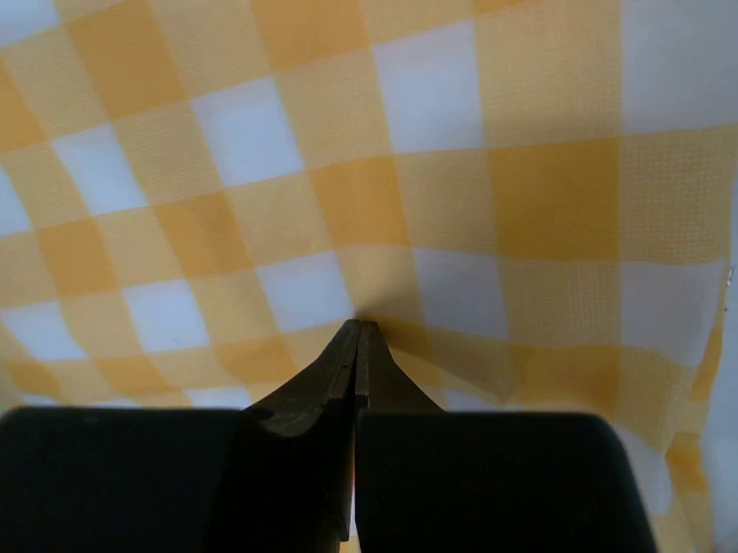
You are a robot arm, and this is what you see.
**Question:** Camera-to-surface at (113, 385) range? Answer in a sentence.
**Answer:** It's roughly 7.1 in from the lens.

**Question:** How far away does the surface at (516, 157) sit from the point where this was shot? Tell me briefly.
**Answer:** Depth: 4.2 in.

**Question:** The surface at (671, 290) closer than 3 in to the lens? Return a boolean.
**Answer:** false

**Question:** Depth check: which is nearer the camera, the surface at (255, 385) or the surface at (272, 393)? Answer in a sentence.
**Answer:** The surface at (272, 393) is closer to the camera.

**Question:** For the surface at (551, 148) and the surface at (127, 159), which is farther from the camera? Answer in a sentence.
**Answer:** The surface at (127, 159) is deeper.

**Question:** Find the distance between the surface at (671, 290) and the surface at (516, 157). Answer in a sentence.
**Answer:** That's roughly 2.0 in.

